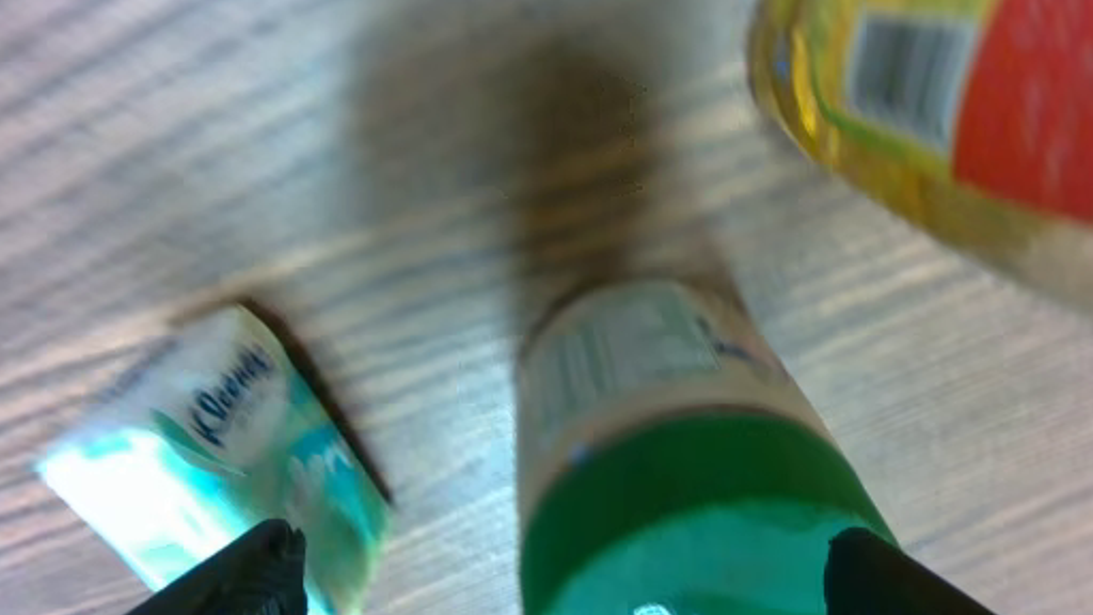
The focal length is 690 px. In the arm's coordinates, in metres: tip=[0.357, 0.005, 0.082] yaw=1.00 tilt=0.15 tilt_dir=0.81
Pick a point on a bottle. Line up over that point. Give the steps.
Bottle: pixel (690, 492)
Going straight down, the gripper lands at: (537, 292)
Error right in the image ~ 0.017 m
Error up in the image ~ 0.001 m
Image right, in the arm's axes = (cos(yaw), sin(yaw)) = (cos(1.00), sin(1.00)) = (0.540, 0.841)
Image up, in the arm's axes = (-sin(yaw), cos(yaw)) = (-0.841, 0.540)
Move = error right * image right + error up * image up = 0.017 * (0.540, 0.841) + 0.001 * (-0.841, 0.540) = (0.008, 0.015) m
Target = tip + move = (0.357, 0.005) + (0.008, 0.015) = (0.365, 0.020) m
Length of the move = sqrt(0.008**2 + 0.015**2) = 0.017 m
Lined up before the move (within 0.02 m)? 0.017 < 0.02, so yes
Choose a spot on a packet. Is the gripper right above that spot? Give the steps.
Packet: pixel (206, 449)
Going straight down, the gripper lands at: (537, 292)
Error right in the image ~ -0.066 m
Error up in the image ~ -0.008 m
Image right, in the arm's axes = (cos(yaw), sin(yaw)) = (cos(1.00), sin(1.00)) = (0.540, 0.841)
Image up, in the arm's axes = (-sin(yaw), cos(yaw)) = (-0.841, 0.540)
Move = error right * image right + error up * image up = -0.066 * (0.540, 0.841) + (-0.008) * (-0.841, 0.540) = (-0.029, -0.060) m
Target = tip + move = (0.357, 0.005) + (-0.029, -0.060) = (0.328, -0.055) m
Length of the move = sqrt((-0.029)**2 + (-0.060)**2) = 0.067 m
Lined up (within 0.02 m)? 0.067 >= 0.02, so no
